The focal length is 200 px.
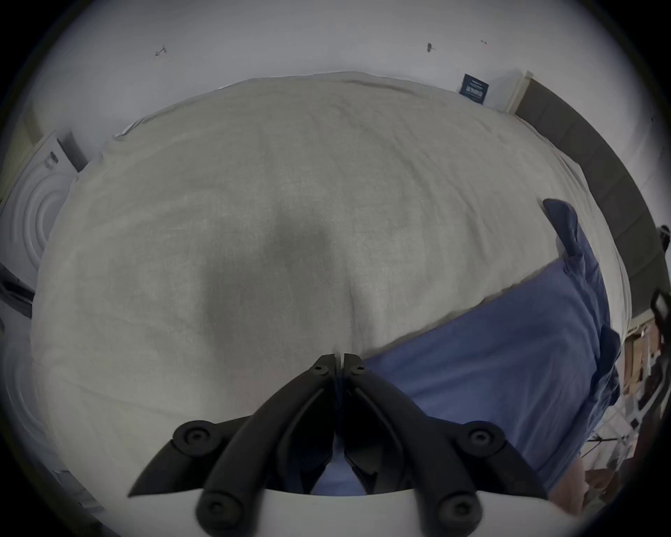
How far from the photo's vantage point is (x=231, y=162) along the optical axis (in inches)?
7.43

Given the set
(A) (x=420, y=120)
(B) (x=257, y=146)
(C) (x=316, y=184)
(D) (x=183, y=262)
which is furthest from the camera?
(A) (x=420, y=120)

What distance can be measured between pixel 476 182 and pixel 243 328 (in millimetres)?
309

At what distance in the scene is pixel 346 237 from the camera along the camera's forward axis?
15.5cm

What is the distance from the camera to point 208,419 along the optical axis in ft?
0.304

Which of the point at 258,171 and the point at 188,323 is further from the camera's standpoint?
the point at 258,171

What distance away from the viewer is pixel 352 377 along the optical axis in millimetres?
80

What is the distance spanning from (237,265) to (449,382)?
0.178 meters

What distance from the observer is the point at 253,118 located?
0.240 metres

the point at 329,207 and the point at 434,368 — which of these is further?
the point at 329,207

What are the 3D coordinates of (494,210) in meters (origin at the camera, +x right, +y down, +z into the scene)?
(0.197, -0.073, 0.189)

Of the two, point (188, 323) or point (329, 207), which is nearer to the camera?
point (188, 323)

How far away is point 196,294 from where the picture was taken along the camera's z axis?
12.7 centimetres

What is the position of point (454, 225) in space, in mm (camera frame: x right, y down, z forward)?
(115, -42, 170)

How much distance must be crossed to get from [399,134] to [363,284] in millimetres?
237

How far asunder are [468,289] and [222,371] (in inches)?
7.83

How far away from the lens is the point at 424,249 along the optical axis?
155mm

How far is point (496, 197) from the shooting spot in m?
0.202

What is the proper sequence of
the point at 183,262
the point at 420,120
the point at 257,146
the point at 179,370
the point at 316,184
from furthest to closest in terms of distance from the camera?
1. the point at 420,120
2. the point at 257,146
3. the point at 316,184
4. the point at 183,262
5. the point at 179,370

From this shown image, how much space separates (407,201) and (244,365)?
0.192 meters

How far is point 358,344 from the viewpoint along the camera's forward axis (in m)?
0.123

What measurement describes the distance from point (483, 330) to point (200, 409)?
22.1 cm

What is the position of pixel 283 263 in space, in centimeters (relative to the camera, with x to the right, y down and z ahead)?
(-3.8, -0.4, 14.2)
